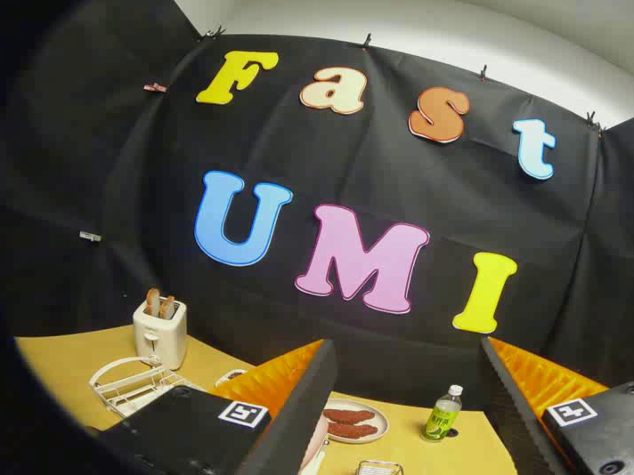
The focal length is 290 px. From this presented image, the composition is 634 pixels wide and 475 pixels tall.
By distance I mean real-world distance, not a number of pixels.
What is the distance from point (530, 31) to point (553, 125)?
0.861 m

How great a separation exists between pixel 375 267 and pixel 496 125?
68.4 cm

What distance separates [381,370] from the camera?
0.813m

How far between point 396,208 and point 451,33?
1082 mm

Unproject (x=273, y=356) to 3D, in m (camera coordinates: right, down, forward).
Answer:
(-0.166, 0.433, 0.875)

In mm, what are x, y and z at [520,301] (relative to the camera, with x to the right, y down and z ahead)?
(633, 252, 750)

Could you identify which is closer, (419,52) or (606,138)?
(606,138)

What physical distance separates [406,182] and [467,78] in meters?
0.536

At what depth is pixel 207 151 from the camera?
947 mm

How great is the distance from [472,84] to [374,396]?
129.5 centimetres

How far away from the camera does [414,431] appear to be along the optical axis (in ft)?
1.814

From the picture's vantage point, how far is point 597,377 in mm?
466

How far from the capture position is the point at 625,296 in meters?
0.478

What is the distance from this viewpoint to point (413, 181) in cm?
82.5

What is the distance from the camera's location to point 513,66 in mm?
881

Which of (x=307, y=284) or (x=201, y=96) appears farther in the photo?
(x=201, y=96)

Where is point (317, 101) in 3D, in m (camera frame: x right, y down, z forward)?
(-0.029, -0.516, 0.891)

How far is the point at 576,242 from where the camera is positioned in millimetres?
716

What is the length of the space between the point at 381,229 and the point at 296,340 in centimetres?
47.1

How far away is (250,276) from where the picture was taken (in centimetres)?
89.7

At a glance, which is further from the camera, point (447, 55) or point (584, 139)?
point (447, 55)
